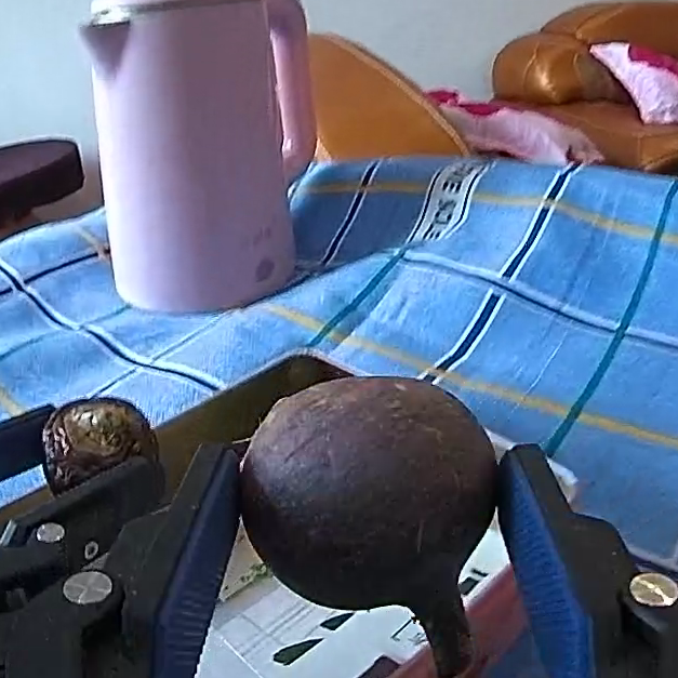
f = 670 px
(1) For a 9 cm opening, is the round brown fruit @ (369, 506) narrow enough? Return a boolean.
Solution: True
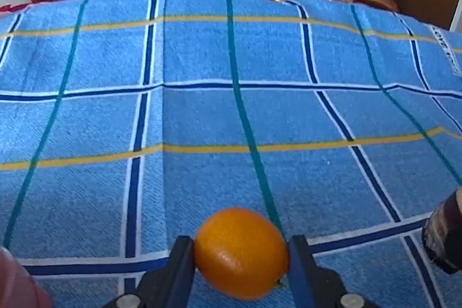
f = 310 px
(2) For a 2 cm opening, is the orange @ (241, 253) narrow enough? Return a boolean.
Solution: False
